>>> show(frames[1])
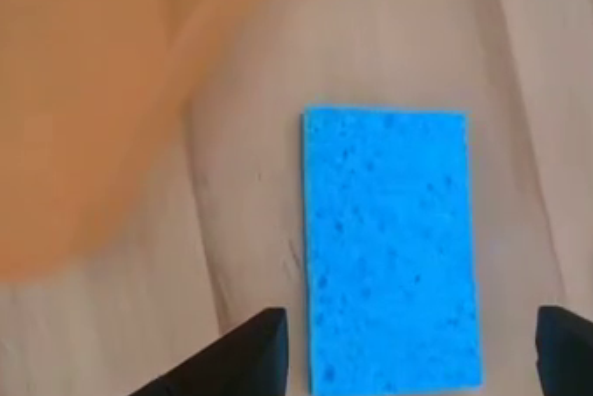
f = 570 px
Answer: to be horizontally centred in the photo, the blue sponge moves left.
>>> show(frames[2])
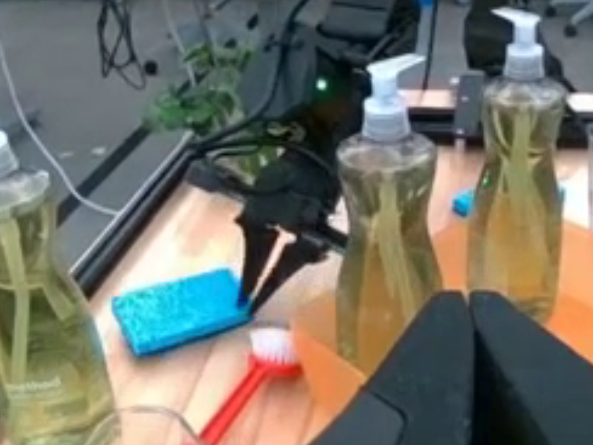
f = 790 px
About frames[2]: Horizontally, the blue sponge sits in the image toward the left.
